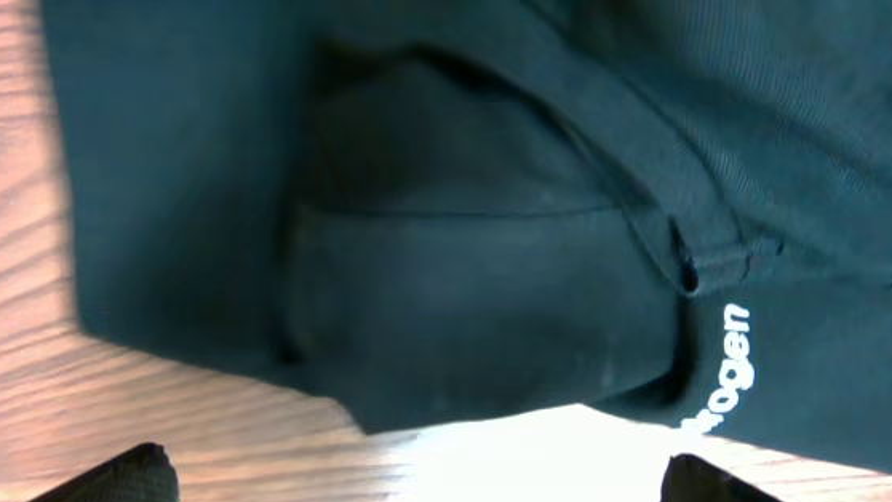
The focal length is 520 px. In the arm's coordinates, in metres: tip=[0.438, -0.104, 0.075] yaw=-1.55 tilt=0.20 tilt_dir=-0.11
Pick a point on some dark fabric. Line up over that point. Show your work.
Dark fabric: pixel (446, 210)
Spot straight below the gripper: (409, 326)
Error right in the picture ≈ 0.011 m
Error up in the picture ≈ 0.040 m
Picture right, in the arm's axes = (cos(yaw), sin(yaw)) = (cos(-1.55), sin(-1.55)) = (0.021, -1.000)
Picture up, in the arm's axes = (-sin(yaw), cos(yaw)) = (1.000, 0.021)
Move = error right × picture right + error up × picture up = 0.011 × (0.021, -1.000) + 0.040 × (1.000, 0.021) = (0.040, -0.010) m
Target = tip + move = (0.438, -0.104) + (0.040, -0.010) = (0.478, -0.114) m
Length of the move = √(0.040² + (-0.010)²) = 0.041 m
Lined up before the move (within 0.02 m)? 0.041 ≥ 0.02, so no
